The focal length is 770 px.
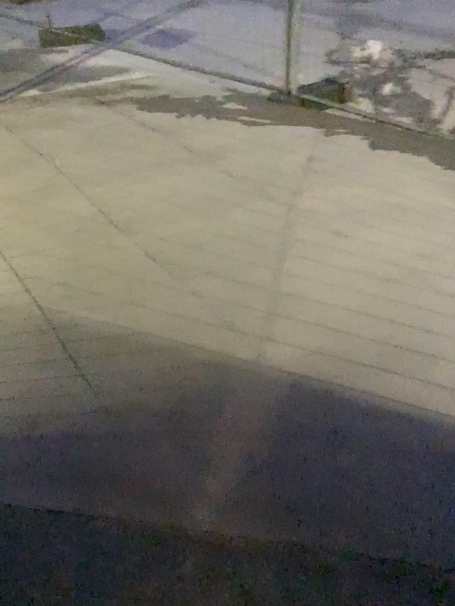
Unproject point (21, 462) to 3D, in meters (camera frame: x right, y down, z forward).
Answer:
(-0.58, 0.45, 2.14)

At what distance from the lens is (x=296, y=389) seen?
2473mm

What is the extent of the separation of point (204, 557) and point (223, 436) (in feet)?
1.58

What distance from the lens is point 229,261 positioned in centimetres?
340

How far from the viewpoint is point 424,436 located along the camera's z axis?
2.23m

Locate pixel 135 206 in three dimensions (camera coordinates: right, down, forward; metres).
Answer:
(-0.48, -0.51, 4.06)

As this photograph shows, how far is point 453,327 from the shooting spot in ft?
9.31

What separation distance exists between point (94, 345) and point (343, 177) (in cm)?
210

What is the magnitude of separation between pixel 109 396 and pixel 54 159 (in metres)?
2.79

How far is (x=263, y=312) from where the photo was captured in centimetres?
296

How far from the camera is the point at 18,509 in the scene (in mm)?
1961

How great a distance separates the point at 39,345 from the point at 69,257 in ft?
2.66

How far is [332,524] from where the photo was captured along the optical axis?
1909 mm

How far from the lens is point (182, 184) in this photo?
170 inches

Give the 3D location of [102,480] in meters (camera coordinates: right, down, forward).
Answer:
(-0.34, 0.48, 2.07)

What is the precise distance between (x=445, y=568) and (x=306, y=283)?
158 cm

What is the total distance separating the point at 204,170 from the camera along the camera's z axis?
14.9 ft
